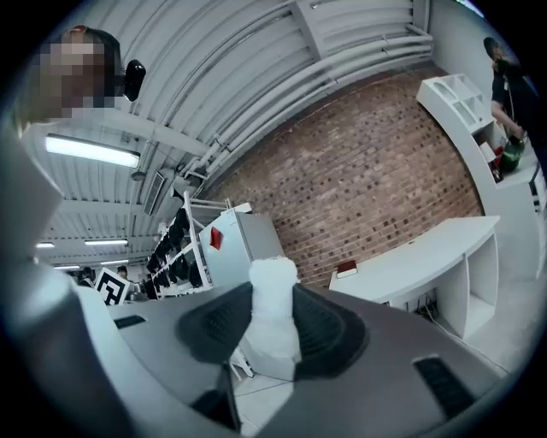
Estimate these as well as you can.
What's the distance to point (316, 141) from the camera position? 123.8cm
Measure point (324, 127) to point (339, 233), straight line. 114.3cm
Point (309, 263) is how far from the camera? 123.0cm
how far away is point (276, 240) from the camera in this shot 127.0cm
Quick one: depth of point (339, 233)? 111.0cm
